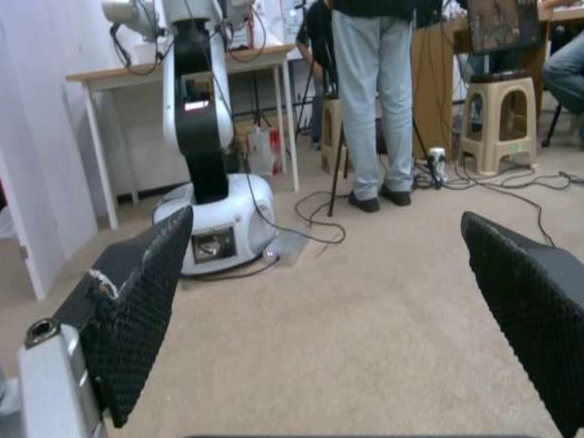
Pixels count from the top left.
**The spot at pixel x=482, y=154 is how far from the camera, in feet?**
Somewhere near 6.6 feet.

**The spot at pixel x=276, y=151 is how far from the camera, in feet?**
Somewhere near 8.9 feet.

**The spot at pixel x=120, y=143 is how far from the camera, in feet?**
Somewhere near 7.9 feet.

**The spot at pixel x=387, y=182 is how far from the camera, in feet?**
Somewhere near 5.9 feet.

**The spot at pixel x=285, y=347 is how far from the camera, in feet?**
Somewhere near 3.0 feet.

